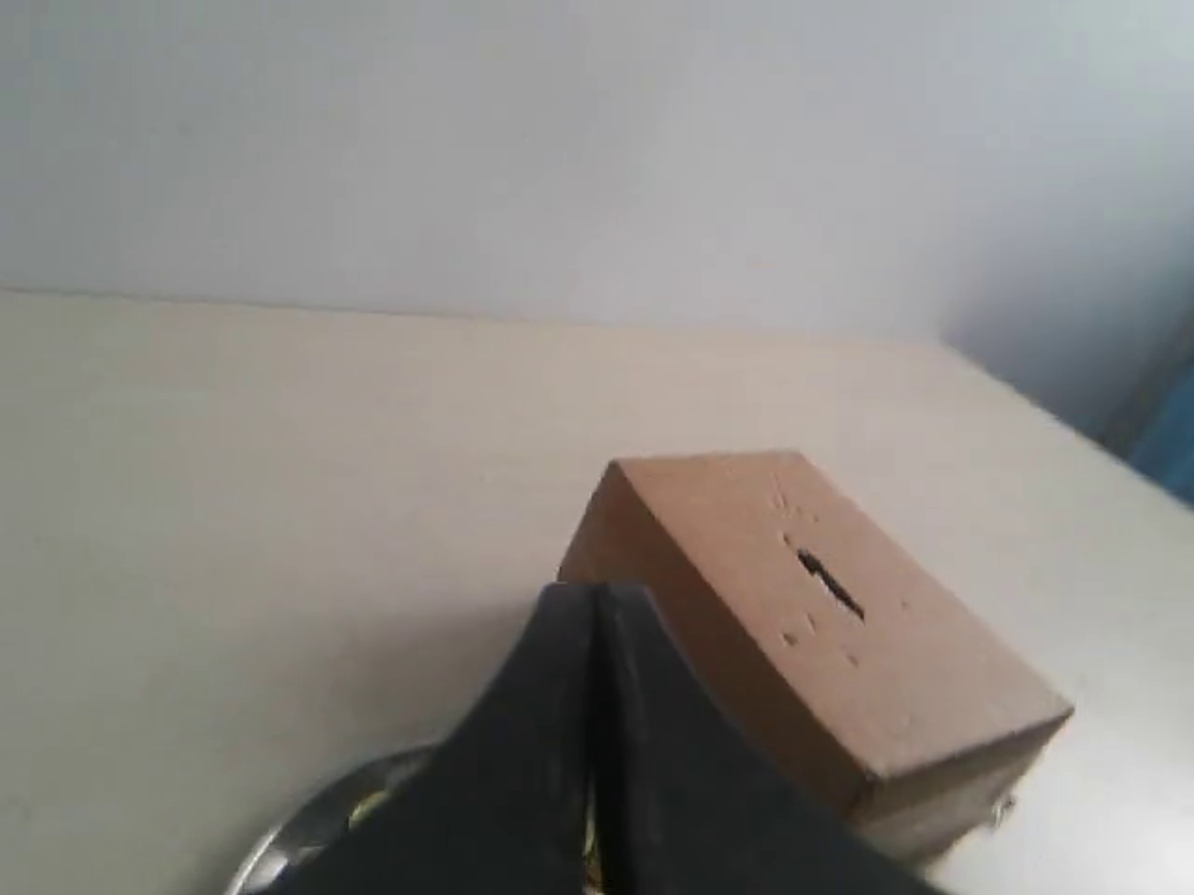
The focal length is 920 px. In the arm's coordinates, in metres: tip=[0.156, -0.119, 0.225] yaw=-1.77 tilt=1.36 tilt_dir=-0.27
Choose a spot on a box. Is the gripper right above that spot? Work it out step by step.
Box: at (877, 644)
Going straight down, the gripper lands: below the picture
Offset right in the picture ≈ 0.173 m
Offset up in the picture ≈ 0.187 m
Picture right, in the arm's axes = (cos(yaw), sin(yaw)) = (cos(-1.77), sin(-1.77)) = (-0.198, -0.980)
Picture up, in the arm's axes = (-sin(yaw), cos(yaw)) = (0.980, -0.198)
Move = offset right · picture right + offset up · picture up = 0.173 · (-0.198, -0.980) + 0.187 · (0.980, -0.198) = (0.149, -0.207) m
Target = tip + move = (0.156, -0.119) + (0.149, -0.207) = (0.305, -0.326) m
Length of the move = √(0.149² + (-0.207)²) = 0.255 m
Lined up (within 0.02 m)? 0.255 ≥ 0.02, so no
